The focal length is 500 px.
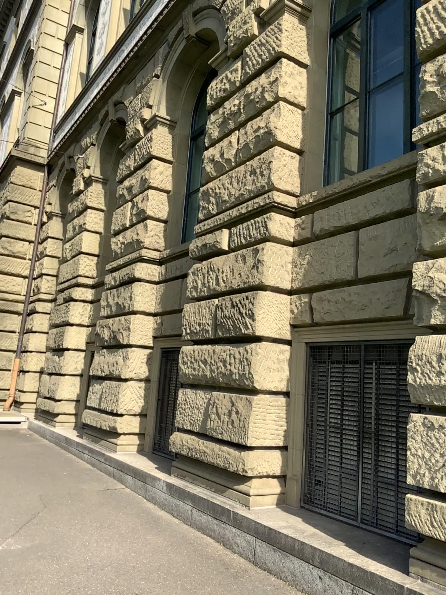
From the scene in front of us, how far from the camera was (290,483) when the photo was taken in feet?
15.5

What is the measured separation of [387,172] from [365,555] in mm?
2966

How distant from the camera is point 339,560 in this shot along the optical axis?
3.39 m

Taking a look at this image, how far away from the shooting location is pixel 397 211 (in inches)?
161

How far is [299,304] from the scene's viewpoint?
489cm

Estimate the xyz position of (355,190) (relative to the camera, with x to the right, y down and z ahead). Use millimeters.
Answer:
(1210, -912, 4535)

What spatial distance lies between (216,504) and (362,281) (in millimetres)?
2484

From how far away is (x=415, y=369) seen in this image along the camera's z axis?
323 cm

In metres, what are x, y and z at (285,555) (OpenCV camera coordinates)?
(0.49, 2.02, 3.81)

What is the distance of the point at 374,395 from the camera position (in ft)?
14.0

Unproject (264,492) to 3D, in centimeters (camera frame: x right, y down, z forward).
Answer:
(39, 184, 457)

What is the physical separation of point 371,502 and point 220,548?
4.38 feet

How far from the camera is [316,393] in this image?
15.8 ft

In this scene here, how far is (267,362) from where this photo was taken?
4758mm

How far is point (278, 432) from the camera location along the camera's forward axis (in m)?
4.64

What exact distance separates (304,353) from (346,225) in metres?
1.30
